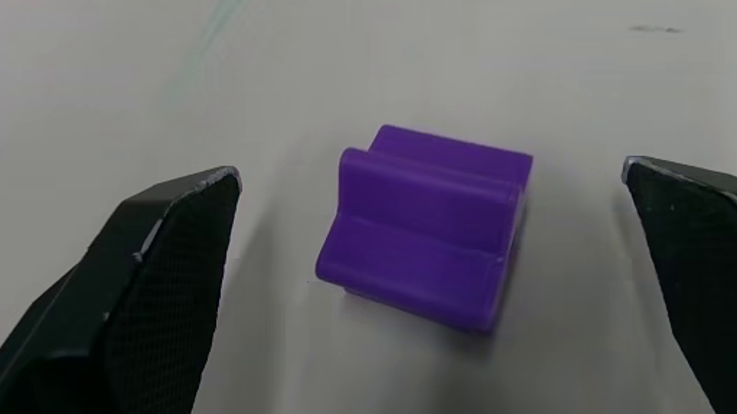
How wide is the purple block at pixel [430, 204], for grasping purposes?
~1.2 inches.
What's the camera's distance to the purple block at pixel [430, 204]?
~3.7 inches.
